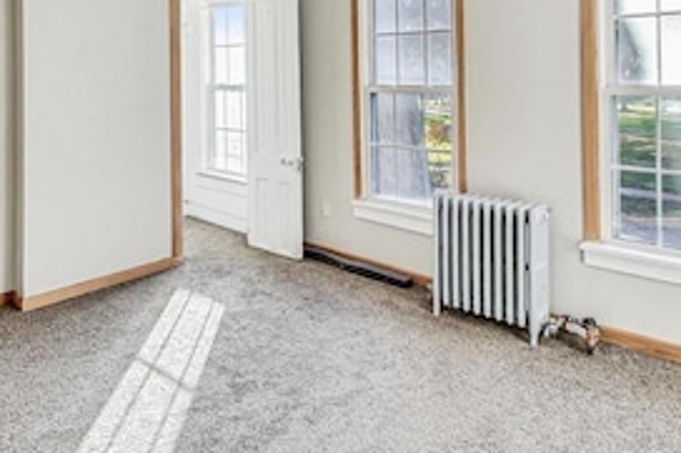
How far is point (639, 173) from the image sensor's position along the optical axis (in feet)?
10.3

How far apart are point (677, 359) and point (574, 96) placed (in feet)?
4.41

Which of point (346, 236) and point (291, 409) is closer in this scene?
point (291, 409)

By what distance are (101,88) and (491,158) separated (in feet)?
8.20

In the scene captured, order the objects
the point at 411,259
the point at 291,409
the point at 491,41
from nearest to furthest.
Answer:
the point at 291,409
the point at 491,41
the point at 411,259

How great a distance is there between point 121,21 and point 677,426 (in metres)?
3.80

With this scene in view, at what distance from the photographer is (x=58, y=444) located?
265cm

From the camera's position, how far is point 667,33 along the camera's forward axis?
9.50ft

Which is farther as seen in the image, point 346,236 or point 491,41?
point 346,236

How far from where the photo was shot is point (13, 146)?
4.02 m

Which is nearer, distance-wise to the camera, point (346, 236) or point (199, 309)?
point (199, 309)

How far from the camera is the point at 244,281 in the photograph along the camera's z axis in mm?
4509

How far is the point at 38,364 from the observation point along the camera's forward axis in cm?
334

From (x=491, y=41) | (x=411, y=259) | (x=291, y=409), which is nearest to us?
(x=291, y=409)

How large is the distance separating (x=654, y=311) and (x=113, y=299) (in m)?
3.07

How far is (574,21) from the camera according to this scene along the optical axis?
10.3 ft

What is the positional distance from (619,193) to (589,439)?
1285 mm

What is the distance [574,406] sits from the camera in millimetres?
2757

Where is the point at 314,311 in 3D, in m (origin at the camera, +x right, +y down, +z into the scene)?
(-0.13, 0.46, 3.92)

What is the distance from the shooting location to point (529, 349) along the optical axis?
3319 millimetres

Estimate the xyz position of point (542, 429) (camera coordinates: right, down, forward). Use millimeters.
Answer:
(788, 754, 2606)

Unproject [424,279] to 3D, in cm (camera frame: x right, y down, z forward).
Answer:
(56, 31, 425)

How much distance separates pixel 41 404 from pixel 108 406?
29 centimetres
